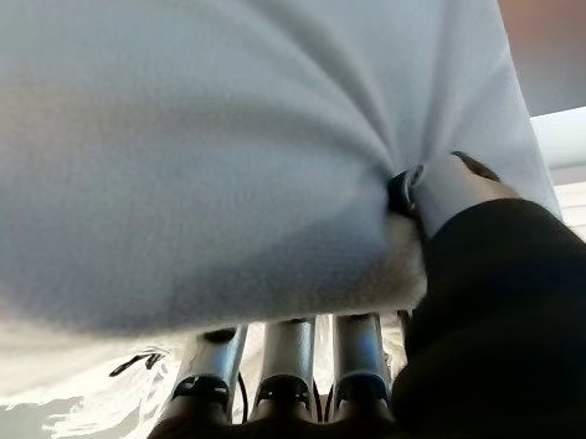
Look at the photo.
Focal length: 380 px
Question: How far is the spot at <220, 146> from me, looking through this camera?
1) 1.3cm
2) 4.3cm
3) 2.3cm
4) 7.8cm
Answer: 4)

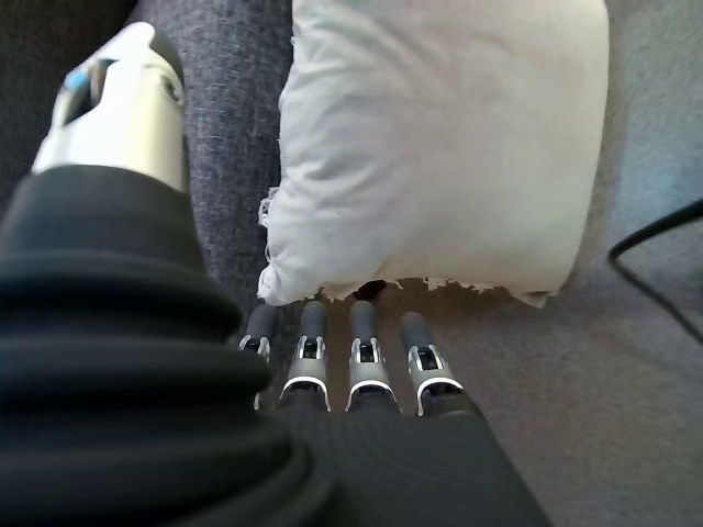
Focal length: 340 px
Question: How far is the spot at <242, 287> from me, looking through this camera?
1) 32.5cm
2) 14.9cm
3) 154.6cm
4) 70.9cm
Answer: 1)

